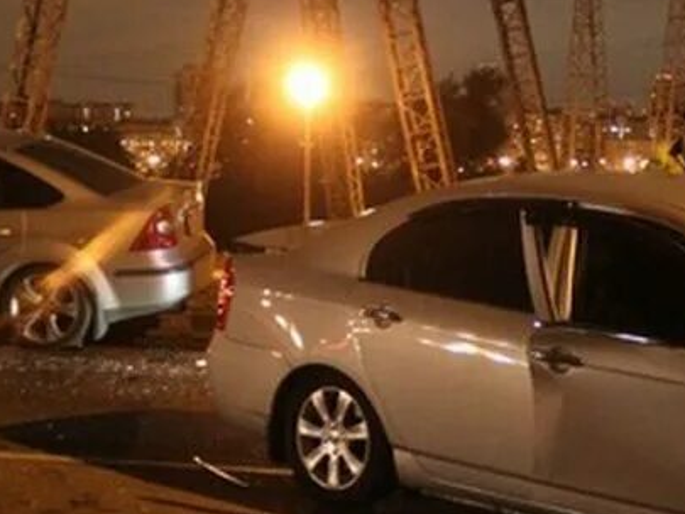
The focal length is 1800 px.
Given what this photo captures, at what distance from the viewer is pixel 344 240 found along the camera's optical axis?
8.25 metres

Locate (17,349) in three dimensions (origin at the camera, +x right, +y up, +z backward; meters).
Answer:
(-2.38, -0.68, -13.18)

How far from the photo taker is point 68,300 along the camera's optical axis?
43.3 ft

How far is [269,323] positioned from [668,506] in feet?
7.61

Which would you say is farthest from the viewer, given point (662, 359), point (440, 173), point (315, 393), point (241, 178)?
point (241, 178)

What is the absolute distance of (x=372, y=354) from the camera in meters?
7.81

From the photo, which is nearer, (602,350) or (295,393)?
(602,350)

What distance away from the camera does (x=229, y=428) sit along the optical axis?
10185 mm

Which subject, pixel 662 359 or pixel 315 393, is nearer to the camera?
pixel 662 359

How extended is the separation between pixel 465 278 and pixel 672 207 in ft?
3.11

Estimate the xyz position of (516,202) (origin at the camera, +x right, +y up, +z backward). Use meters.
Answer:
(0.73, 0.23, -7.59)

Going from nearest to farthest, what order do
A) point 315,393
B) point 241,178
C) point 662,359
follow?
point 662,359, point 315,393, point 241,178

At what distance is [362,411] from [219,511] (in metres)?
0.82

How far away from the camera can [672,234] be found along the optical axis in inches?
277

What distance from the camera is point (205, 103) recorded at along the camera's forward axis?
50706mm

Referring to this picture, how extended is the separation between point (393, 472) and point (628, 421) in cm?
137

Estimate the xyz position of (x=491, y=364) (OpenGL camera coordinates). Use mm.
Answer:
(604, -436, -7303)

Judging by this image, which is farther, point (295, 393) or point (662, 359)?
point (295, 393)

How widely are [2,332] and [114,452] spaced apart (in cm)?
417

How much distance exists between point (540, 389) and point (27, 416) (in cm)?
433

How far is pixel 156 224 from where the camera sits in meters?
13.1

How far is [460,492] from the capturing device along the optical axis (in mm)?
7500

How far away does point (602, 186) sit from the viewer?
296 inches
